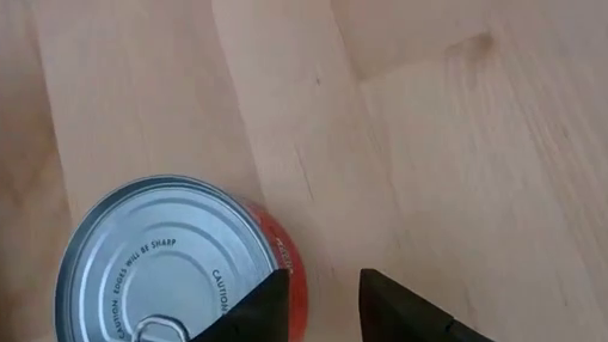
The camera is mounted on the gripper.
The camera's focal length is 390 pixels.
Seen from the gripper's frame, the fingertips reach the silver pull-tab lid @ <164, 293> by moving 0.049 m left, 0.007 m down and 0.007 m forward.
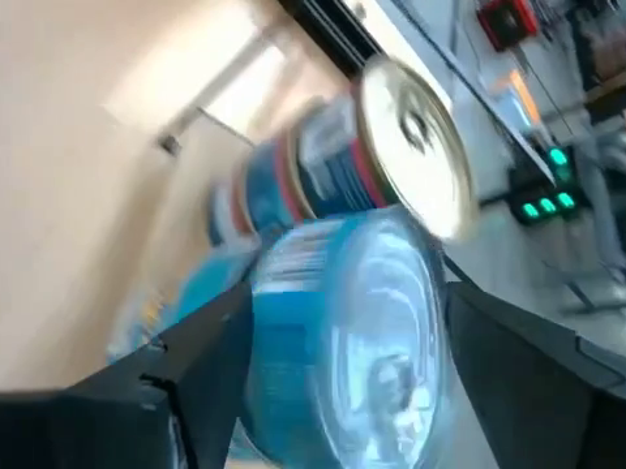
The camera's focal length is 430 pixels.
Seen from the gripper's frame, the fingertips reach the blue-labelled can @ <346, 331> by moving 0.001 m right, 0.004 m down and 0.006 m back.
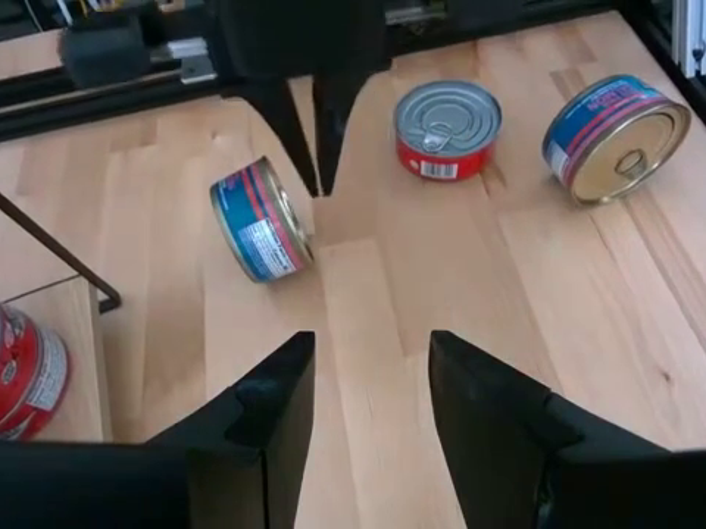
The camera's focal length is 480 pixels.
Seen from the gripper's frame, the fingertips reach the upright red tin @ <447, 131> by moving 0.082 m right, 0.029 m up and 0.297 m forward.
